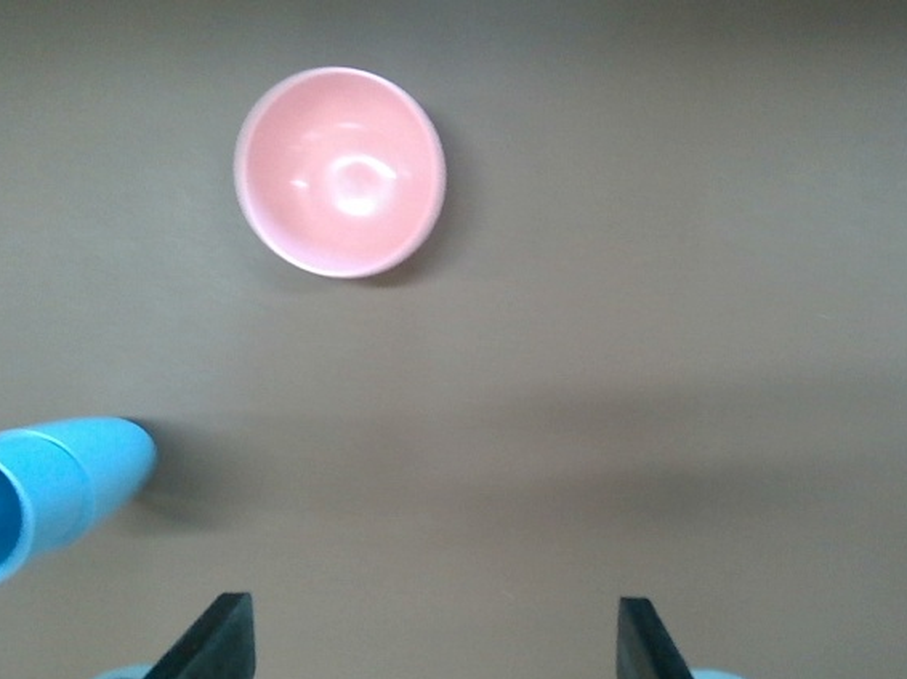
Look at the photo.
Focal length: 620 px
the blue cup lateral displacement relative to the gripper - left by 24.0 cm
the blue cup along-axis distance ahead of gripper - 19.0 cm
